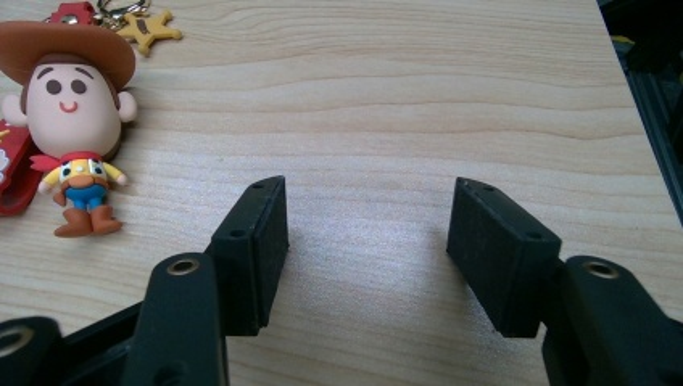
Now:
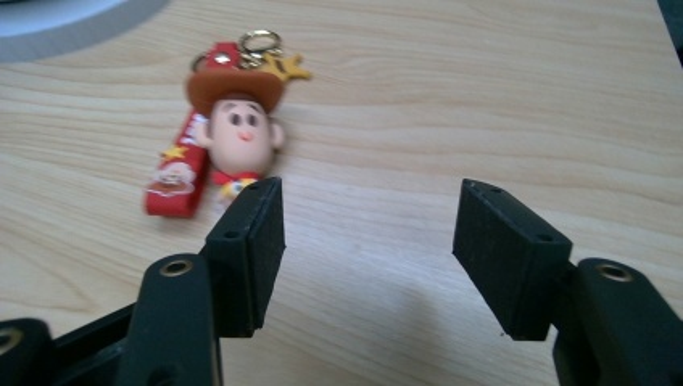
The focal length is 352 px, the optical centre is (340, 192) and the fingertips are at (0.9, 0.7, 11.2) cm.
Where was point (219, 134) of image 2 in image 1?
[33, 107]
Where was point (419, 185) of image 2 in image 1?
[303, 147]
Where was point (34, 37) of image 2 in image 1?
out of view
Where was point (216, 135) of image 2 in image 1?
[29, 109]
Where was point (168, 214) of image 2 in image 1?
out of view
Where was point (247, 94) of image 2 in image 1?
[73, 55]
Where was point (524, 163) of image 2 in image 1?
[425, 110]
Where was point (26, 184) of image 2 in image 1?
out of view
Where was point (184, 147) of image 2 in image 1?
[4, 129]
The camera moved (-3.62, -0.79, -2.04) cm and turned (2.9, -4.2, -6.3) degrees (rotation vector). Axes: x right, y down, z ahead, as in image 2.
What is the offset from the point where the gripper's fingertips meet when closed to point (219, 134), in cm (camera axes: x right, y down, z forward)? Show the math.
In image 1: (33, 107)
Lens distortion: small
With the camera's turn undone = (33, 107) rotated by (-2.9, 4.2, 6.3) degrees = (88, 100)
Shift in x = 88 - 219 = -131 px
Pixels from centre = 88 - 340 = -252 px
Depth = (focal length · move right - pixels from centre · move ahead) / shift = (352 · (-3.62) - (-252) · (-2.04)) / (-131) = (-1274.24 - 514.08) / (-131) = -1788.32 / (-131) = 13.7 cm
Right of the camera = (x - centre x) · depth / focal length = (219 - 340) · 13.7 / 352 = -4.7 cm
Down from the camera = (y - centre y) · depth / focal length = (134 - 192) · 13.7 / 352 = -2.3 cm
Offset = (right, down, depth) - fingertips = (-4.7, -2.3, 13.7) - (0.9, 0.7, 11.2) = (-5.6, -3.0, 2.5) cm
Between the fingers? no
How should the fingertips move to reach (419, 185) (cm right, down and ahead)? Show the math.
In image 1: (303, 147)
Lens distortion: small
With the camera's turn undone = (303, 147) rotated by (-2.9, 4.2, 6.3) degrees = (333, 163)
Shift in x = 333 - 419 = -86 px
Pixels from centre = 333 - 340 = -7 px
Depth = (focal length · move right - pixels from centre · move ahead) / shift = (352 · (-3.62) - (-7) · (-2.04)) / (-86) = (-1274.24 - 14.28) / (-86) = -1288.52 / (-86) = 15.0 cm
Right of the camera = (x - centre x) · depth / focal length = (419 - 340) · 15.0 / 352 = 3.4 cm
Down from the camera = (y - centre y) · depth / focal length = (185 - 192) · 15.0 / 352 = -0.3 cm
Offset = (right, down, depth) - fingertips = (3.4, -0.3, 15.0) - (0.9, 0.7, 11.2) = (2.5, -1.0, 3.8) cm
Between the fingers? no
